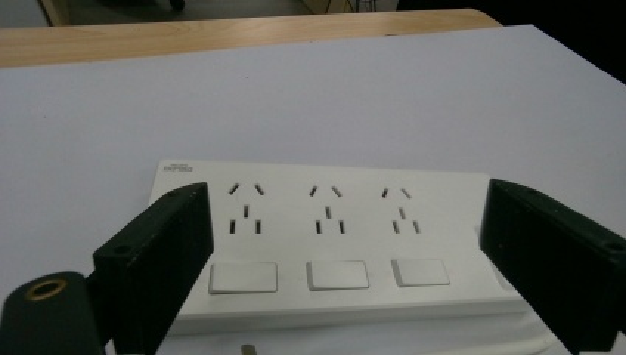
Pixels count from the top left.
The white switch is roughly 1.2 centimeters across.
Taking its longest dimension, the white switch measures about 2.9 centimeters.
